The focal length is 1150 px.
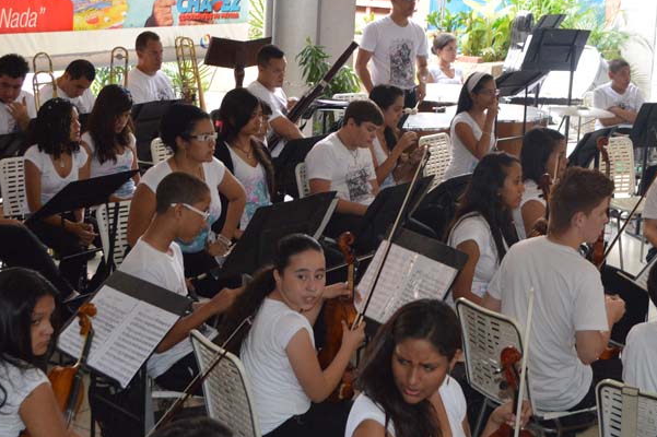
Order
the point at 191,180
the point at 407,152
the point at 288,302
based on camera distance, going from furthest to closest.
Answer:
the point at 407,152 > the point at 191,180 > the point at 288,302

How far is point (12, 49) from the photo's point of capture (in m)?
8.90

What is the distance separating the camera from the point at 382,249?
431cm

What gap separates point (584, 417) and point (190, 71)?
22.3 ft

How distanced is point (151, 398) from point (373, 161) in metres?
2.70

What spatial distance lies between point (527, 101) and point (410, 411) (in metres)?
7.15

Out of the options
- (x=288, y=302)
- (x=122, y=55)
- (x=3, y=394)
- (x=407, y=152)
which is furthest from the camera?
(x=122, y=55)

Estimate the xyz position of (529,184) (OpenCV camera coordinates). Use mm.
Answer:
(998, -170, 5689)

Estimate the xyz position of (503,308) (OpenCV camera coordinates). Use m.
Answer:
(0.67, 0.34, 4.39)

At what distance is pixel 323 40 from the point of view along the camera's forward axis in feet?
36.3

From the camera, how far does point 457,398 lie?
3276 millimetres

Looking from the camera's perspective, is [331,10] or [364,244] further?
[331,10]

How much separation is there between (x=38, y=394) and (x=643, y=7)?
475 inches

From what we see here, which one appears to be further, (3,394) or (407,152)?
(407,152)

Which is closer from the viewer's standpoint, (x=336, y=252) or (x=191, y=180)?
(x=191, y=180)

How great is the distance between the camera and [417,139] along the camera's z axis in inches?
271

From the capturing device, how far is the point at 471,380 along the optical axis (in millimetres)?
4529

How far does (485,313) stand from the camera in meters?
4.14

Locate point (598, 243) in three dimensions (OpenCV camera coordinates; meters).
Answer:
(1.22, 0.11, 5.18)

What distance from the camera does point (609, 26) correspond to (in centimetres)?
1426

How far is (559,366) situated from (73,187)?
2262 millimetres

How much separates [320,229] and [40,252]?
161 centimetres

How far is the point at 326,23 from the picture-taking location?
11.0 meters
